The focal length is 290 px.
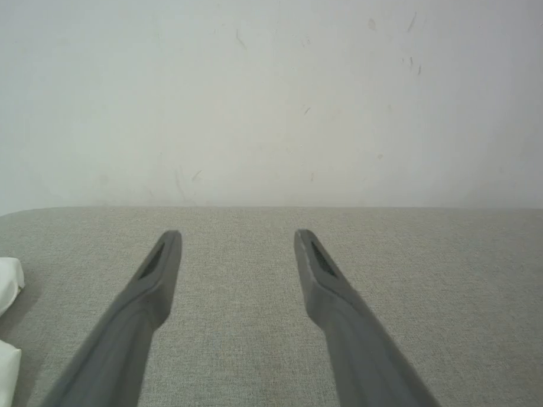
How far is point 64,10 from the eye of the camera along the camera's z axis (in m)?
0.395

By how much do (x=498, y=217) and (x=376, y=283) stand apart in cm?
31.8

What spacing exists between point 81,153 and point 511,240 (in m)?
0.700

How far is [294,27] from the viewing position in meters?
0.444

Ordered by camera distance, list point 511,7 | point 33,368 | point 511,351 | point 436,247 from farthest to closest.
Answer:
point 511,7
point 436,247
point 511,351
point 33,368

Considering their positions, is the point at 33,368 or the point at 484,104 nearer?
the point at 33,368

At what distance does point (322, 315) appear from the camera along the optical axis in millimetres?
80

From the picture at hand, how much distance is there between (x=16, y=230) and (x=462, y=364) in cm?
52.6

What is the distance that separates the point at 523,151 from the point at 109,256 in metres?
0.763

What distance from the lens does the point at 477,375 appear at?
231 millimetres

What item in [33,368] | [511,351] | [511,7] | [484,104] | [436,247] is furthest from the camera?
[484,104]

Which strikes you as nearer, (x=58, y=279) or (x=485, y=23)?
(x=58, y=279)

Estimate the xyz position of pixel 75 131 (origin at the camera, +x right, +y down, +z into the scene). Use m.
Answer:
(-0.350, -0.128, 0.491)

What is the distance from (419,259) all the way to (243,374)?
0.795 ft

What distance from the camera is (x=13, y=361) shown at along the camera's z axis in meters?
0.190

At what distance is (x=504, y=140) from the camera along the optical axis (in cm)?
58.6

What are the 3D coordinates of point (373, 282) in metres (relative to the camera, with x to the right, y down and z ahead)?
(0.103, 0.081, 0.309)

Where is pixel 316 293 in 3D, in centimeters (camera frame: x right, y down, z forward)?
(1.2, 2.5, 8.2)

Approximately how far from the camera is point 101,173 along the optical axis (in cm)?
53.8

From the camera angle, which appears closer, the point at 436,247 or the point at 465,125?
the point at 436,247

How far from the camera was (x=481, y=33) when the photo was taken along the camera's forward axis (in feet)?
1.561

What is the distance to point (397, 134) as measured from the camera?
0.556 metres
